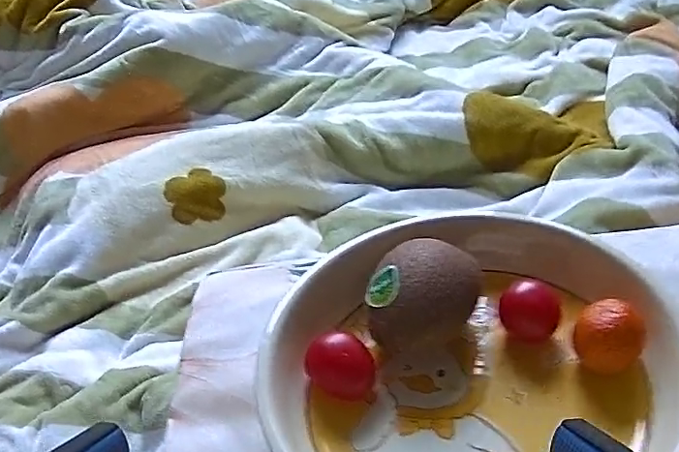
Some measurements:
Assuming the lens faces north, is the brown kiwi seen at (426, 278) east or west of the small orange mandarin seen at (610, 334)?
West

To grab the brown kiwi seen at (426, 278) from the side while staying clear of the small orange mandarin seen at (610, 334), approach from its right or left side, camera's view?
Left

